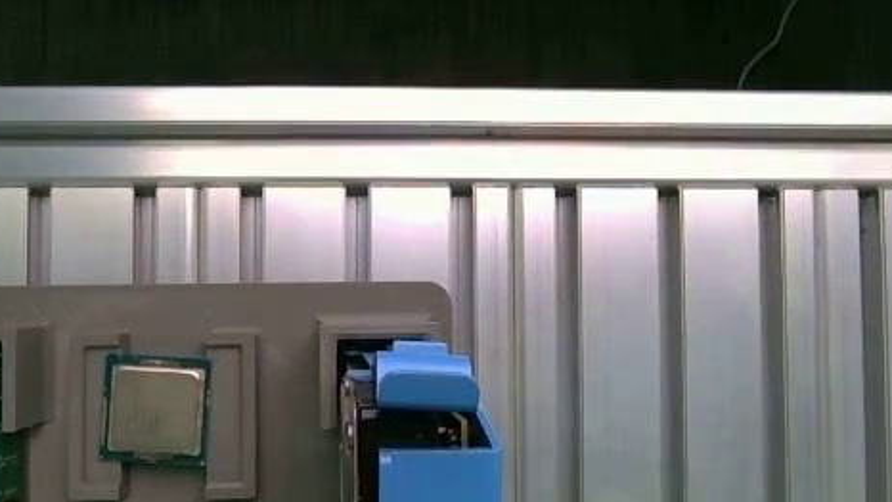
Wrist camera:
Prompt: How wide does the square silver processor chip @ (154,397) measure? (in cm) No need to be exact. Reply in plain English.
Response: The breadth of the square silver processor chip @ (154,397) is about 3cm.

